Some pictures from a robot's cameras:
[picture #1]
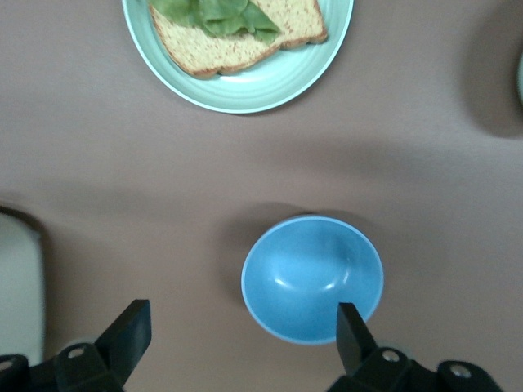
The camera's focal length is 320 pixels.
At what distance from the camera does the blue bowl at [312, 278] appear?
about 0.353 m
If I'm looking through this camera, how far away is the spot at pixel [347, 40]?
about 0.299 m
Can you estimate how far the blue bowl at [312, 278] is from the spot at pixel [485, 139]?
about 0.228 m
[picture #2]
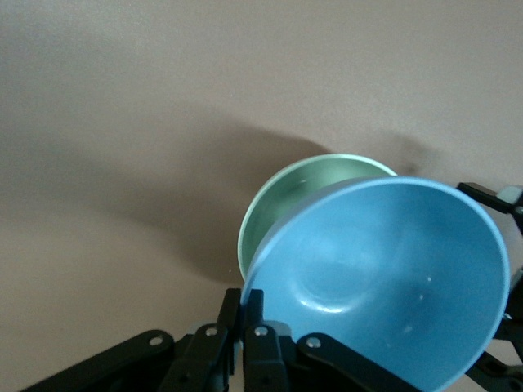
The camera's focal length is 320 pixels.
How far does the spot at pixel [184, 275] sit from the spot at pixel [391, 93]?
about 0.231 m
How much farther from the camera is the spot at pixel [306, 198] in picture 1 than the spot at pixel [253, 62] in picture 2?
0.105 m
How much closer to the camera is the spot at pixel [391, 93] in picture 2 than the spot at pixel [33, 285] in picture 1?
0.088 m
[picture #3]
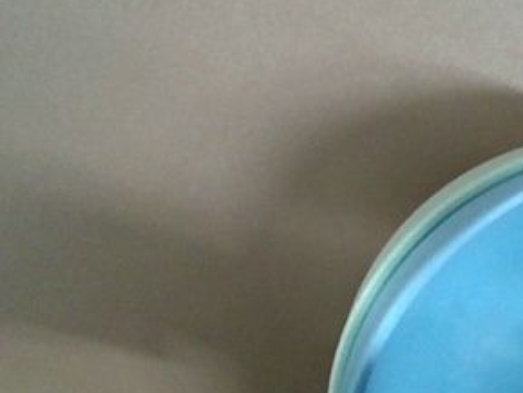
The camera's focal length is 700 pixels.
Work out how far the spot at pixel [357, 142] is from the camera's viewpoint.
about 0.197 m
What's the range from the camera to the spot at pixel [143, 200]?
about 0.207 m
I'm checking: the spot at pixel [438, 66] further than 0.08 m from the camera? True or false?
true
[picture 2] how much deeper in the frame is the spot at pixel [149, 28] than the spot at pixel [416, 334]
about 0.043 m
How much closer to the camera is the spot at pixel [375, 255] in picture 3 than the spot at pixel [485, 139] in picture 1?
0.111 m
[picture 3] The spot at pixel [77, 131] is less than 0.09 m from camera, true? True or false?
false
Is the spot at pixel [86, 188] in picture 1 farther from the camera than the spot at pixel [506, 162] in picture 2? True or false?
true
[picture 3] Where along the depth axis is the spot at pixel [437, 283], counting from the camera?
about 0.175 m
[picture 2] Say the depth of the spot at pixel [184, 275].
about 0.279 m
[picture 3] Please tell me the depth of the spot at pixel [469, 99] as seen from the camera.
about 0.191 m
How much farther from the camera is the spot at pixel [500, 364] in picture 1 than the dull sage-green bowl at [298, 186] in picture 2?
0.140 m
